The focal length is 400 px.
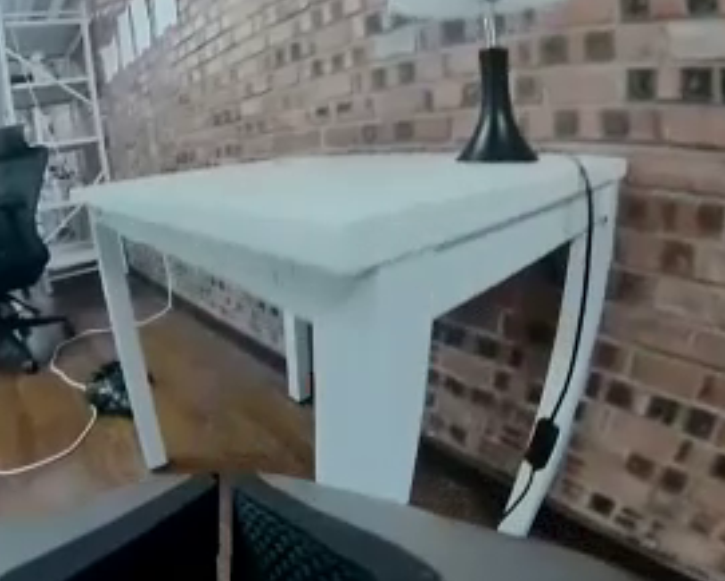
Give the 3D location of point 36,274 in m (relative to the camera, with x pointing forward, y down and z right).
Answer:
(1.421, -0.067, -1.456)

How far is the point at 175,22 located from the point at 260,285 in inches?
63.06

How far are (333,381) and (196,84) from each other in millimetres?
1480

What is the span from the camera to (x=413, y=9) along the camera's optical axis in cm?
45.8

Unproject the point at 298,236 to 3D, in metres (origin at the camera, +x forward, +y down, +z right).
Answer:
(0.188, -0.025, -0.029)

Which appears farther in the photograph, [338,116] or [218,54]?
[218,54]

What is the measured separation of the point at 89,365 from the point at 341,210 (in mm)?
1660

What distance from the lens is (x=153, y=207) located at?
1.064 feet

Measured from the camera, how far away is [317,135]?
3.312 feet

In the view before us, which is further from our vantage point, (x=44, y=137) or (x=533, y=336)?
(x=44, y=137)

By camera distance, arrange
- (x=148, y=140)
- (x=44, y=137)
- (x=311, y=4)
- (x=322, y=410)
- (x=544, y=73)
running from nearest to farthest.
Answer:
1. (x=322, y=410)
2. (x=544, y=73)
3. (x=311, y=4)
4. (x=148, y=140)
5. (x=44, y=137)

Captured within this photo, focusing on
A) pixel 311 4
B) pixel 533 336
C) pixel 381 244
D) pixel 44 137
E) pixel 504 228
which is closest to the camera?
pixel 381 244

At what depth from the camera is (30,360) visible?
4.213 ft

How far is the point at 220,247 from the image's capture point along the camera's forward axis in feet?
0.997

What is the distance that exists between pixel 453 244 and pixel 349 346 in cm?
8.6

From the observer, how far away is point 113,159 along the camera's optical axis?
2.215 meters

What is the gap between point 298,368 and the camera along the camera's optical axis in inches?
48.66

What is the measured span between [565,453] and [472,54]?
763 millimetres

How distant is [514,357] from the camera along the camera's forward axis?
32.40 inches

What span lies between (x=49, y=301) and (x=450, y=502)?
2446mm

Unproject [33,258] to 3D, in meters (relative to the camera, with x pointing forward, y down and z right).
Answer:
(1.371, -0.140, -1.424)

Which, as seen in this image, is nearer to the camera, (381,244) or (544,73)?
(381,244)

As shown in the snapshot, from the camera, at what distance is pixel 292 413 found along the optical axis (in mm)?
1227
